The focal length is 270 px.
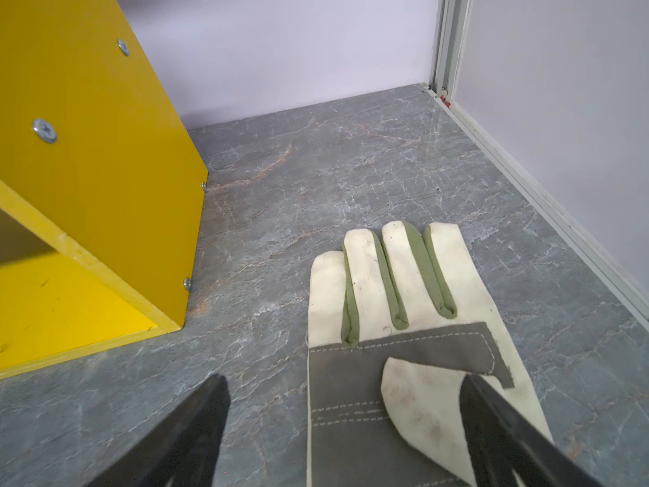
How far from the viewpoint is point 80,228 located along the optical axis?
150mm

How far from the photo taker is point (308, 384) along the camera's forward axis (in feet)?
0.568

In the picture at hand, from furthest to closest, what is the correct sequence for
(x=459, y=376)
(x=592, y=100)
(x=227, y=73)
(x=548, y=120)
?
(x=227, y=73) → (x=548, y=120) → (x=592, y=100) → (x=459, y=376)

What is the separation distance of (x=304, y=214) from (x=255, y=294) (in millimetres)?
90

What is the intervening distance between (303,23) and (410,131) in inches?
8.51

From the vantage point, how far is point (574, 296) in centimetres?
18.7

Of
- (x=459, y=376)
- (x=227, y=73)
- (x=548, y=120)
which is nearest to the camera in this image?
(x=459, y=376)

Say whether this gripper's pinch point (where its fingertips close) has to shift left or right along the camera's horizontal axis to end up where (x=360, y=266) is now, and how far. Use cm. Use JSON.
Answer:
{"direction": "right", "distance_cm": 2.2}

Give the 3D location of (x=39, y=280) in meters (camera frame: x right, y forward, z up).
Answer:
(-0.255, 0.262, -0.030)

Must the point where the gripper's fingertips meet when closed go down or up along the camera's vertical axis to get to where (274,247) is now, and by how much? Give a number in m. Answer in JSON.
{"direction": "up", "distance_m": 0.045}

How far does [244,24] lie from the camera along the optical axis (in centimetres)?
37.9

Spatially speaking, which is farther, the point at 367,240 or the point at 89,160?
the point at 367,240

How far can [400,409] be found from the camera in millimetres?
153

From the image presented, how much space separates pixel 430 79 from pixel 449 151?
0.219 metres

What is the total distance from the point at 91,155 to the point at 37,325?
0.158 metres

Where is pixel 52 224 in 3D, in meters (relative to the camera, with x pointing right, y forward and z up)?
(-0.127, 0.136, 0.009)

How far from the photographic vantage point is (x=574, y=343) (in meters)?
0.168

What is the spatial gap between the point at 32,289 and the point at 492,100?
511 mm

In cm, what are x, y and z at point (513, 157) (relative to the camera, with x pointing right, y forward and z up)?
(21.6, 29.6, 9.2)

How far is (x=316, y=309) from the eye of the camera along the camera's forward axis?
0.204 m

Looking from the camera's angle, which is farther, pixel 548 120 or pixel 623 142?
pixel 548 120

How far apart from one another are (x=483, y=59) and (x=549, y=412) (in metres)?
0.364

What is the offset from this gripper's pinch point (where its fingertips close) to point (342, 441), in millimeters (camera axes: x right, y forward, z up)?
(4, 57, -54)

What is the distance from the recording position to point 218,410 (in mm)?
94

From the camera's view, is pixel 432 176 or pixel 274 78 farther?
pixel 274 78

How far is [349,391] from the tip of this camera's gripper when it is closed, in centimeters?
7.9

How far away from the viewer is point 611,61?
195mm
